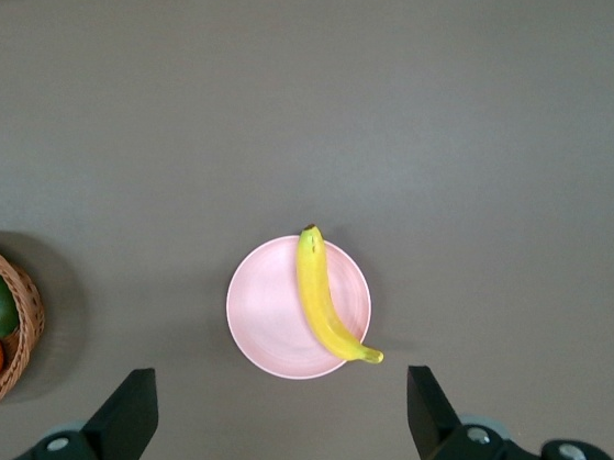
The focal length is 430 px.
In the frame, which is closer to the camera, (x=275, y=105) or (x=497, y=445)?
(x=497, y=445)

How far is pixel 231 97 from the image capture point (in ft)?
1.943

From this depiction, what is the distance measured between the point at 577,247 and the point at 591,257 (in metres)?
0.024

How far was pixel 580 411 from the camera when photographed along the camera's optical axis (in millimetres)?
590

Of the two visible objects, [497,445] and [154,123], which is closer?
[497,445]

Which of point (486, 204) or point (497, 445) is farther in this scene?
point (486, 204)

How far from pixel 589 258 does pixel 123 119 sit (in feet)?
2.234

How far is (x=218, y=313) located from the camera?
23.87 inches

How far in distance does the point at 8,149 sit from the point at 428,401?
2.272ft

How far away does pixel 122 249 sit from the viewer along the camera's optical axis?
23.93 inches

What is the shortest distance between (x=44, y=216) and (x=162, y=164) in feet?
0.618

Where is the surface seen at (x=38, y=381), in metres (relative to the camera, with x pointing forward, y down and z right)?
(0.621, 0.220, -0.390)

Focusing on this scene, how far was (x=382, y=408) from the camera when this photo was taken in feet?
1.976

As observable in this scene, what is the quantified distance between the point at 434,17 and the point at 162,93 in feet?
1.297

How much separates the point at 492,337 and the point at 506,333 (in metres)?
0.021

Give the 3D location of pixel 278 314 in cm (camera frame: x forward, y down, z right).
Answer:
(59.5, 11.7, -4.0)

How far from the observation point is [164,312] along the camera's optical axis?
23.98 inches

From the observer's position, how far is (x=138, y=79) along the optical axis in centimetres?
59.7

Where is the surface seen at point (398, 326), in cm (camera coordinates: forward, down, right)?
(59.6, 13.5, 12.8)

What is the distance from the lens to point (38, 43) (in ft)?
1.969

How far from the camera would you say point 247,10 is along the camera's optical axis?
0.586 metres
